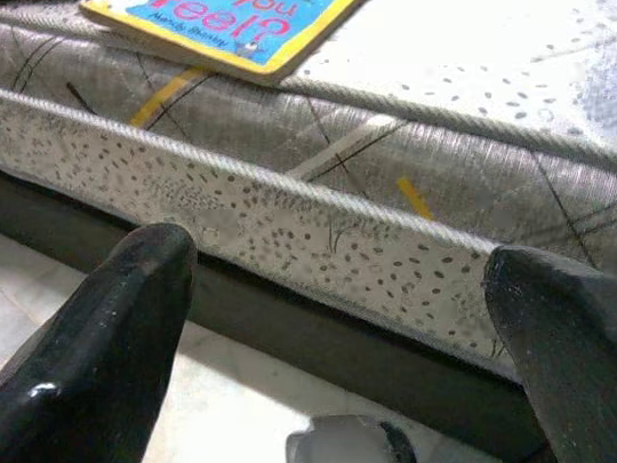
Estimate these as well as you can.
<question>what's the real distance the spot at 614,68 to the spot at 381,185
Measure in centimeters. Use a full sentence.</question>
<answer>The spot at 614,68 and the spot at 381,185 are 17cm apart.</answer>
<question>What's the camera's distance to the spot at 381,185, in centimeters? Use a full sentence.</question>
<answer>The spot at 381,185 has a depth from the camera of 29cm.</answer>
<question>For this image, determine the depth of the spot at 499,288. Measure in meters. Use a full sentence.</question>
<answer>The spot at 499,288 is at a depth of 0.10m.</answer>
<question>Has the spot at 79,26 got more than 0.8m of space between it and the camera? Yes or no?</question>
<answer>No</answer>
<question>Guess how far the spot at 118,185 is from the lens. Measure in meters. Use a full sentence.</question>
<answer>The spot at 118,185 has a depth from the camera of 0.44m.</answer>
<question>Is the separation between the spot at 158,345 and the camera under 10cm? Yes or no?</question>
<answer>Yes</answer>
